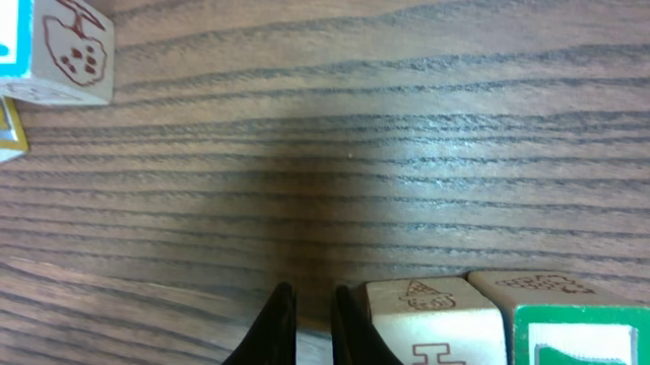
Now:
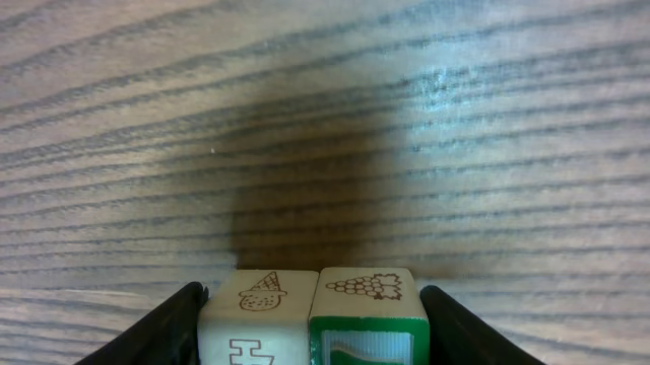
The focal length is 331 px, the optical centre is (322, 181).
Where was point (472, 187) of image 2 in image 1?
[618, 229]
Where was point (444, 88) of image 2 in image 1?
[597, 127]
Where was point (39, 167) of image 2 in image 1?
[156, 146]
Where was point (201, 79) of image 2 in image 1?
[352, 83]
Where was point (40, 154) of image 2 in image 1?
[161, 133]
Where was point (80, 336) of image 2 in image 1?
[151, 340]
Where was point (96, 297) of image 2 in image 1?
[182, 297]
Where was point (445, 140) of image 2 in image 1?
[593, 177]
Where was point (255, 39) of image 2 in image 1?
[414, 54]
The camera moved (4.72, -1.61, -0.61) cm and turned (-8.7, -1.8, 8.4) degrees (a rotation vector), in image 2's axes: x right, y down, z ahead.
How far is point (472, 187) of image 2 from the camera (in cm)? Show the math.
Match in image 1: (618, 229)
Lens distortion: small
Without the rotation = (618, 229) rotated by (8.7, 1.8, -8.4) degrees = (637, 134)
Shift in x = 637 - 472 = 165 px
Pixels from centre = 637 - 322 = 315 px
Depth = (focal length · move right - pixels from centre · move ahead) / shift = (331 · 4.72 - 315 · (-0.61)) / 165 = (1562.32 - (-192.15)) / 165 = 1754.47 / 165 = 10.6 cm
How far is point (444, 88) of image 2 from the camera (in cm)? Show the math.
Match in image 1: (597, 127)
Lens distortion: small
Without the rotation = (597, 127) rotated by (8.7, 1.8, -8.4) degrees = (613, 27)
Shift in x = 613 - 444 = 169 px
Pixels from centre = 613 - 322 = 291 px
Depth = (focal length · move right - pixels from centre · move ahead) / shift = (331 · 4.72 - 291 · (-0.61)) / 169 = (1562.32 - (-177.51)) / 169 = 1739.83 / 169 = 10.3 cm
